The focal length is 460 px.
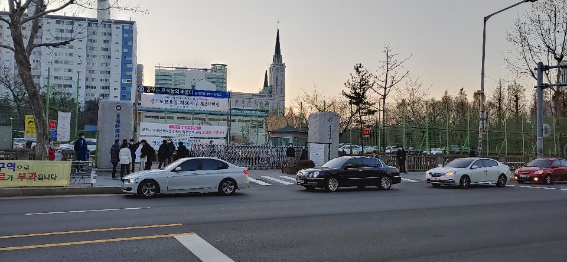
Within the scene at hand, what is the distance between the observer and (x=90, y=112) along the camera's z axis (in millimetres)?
67188

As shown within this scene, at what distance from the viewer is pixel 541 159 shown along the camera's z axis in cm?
2531

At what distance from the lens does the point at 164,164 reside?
2244cm

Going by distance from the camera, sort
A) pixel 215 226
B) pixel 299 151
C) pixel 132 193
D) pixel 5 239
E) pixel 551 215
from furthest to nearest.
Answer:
pixel 299 151 > pixel 132 193 > pixel 551 215 > pixel 215 226 > pixel 5 239

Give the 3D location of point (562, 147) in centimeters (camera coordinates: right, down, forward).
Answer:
(2617, 155, 4359)

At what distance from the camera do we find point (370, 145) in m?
31.8

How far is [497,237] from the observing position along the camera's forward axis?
912cm

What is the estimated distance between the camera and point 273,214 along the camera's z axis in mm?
11703

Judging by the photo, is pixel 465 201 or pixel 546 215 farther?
pixel 465 201

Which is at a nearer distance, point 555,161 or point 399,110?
point 555,161

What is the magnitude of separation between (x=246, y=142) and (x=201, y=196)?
27768mm

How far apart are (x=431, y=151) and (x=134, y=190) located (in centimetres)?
2544

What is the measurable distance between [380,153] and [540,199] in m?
13.2

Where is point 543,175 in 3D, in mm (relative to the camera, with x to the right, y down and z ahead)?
(13404, 2282, 23953)

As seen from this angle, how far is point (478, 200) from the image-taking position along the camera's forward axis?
15.8 metres

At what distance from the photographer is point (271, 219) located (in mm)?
10922

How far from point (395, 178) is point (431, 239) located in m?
11.2

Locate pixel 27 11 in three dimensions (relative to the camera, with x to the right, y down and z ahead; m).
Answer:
(-40.37, -18.81, 73.31)

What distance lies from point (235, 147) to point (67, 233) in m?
20.2

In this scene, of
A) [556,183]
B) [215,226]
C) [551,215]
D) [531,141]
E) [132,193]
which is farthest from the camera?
[531,141]

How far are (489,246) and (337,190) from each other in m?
10.4

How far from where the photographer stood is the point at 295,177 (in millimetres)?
24531

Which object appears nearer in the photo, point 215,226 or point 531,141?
point 215,226
